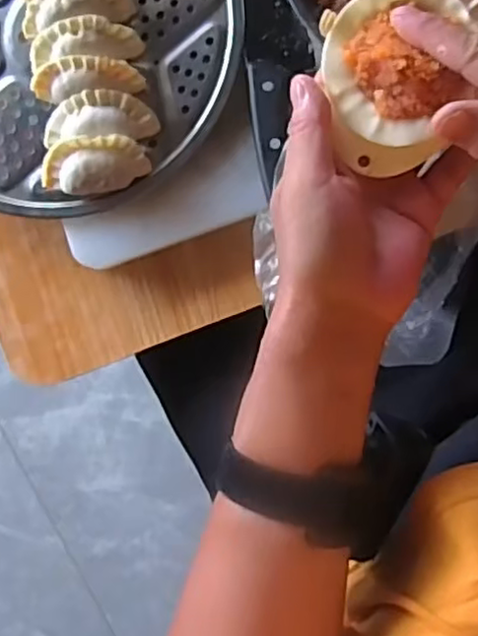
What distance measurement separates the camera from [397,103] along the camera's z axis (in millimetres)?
294

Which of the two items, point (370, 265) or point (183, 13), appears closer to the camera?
point (370, 265)

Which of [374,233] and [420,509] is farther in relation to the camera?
[420,509]

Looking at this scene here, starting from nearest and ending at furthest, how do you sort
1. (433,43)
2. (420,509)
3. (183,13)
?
(433,43), (420,509), (183,13)

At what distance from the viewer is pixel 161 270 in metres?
0.487

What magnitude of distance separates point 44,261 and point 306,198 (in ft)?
0.905

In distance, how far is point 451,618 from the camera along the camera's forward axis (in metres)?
0.312

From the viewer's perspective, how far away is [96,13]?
17.25 inches

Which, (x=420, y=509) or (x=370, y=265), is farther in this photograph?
(x=420, y=509)

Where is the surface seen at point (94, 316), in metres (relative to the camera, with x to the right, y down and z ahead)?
(-0.106, -0.004, 0.496)

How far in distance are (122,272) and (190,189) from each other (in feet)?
0.260

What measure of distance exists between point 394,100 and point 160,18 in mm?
236

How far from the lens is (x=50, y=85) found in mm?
442

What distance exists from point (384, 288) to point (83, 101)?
25.8 cm

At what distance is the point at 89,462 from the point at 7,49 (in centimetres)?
73.7

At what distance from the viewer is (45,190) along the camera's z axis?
0.463m

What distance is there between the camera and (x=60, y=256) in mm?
498

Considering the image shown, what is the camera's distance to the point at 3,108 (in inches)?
18.59

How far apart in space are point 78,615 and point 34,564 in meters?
0.104

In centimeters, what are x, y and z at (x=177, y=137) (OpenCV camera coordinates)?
(-4.3, -12.8, 45.5)

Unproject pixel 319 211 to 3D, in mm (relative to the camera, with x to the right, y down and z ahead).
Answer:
(35, -47, 284)

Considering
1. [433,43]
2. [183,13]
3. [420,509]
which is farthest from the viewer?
[183,13]

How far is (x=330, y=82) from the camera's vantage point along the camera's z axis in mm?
301
